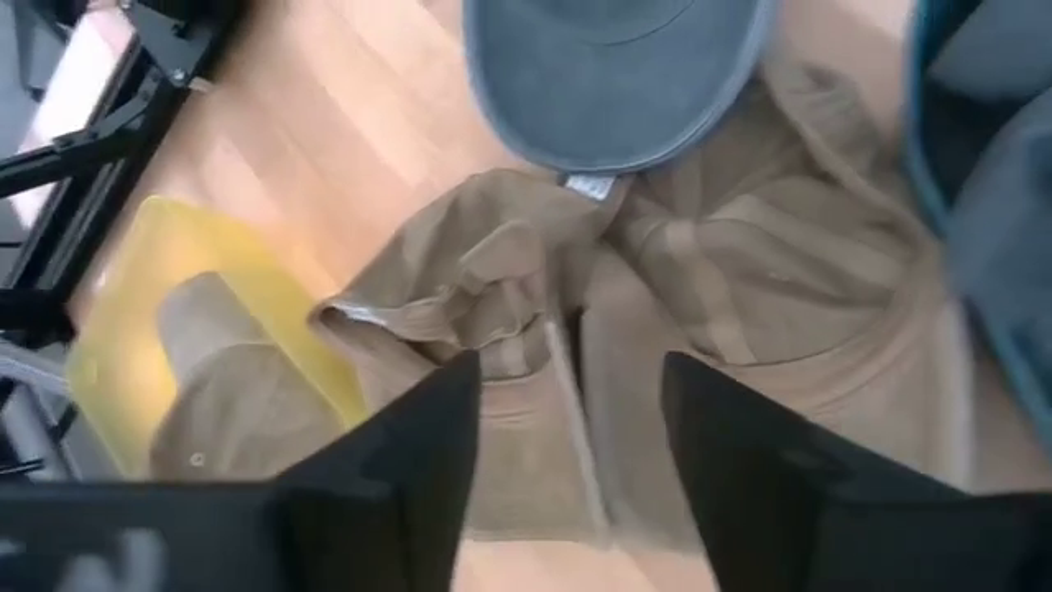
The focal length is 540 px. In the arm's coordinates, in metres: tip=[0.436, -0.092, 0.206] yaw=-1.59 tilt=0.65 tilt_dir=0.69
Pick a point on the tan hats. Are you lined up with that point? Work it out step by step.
Tan hats: at (691, 329)
Going straight down, the gripper lands at: (710, 365)
Gap right in the picture ~ -0.009 m
Gap up in the picture ~ 0.019 m
Picture right, in the arm's axes = (cos(yaw), sin(yaw)) = (cos(-1.59), sin(-1.59)) = (-0.019, -1.000)
Picture up, in the arm's axes = (-sin(yaw), cos(yaw)) = (1.000, -0.019)
Move = gap right * picture right + gap up * picture up = -0.009 * (-0.019, -1.000) + 0.019 * (1.000, -0.019) = (0.019, 0.009) m
New position = tip + move = (0.436, -0.092) + (0.019, 0.009) = (0.455, -0.083) m
Distance to move = sqrt(0.019**2 + 0.009**2) = 0.021 m
Lined up (within 0.02 m)? 0.021 >= 0.02, so no
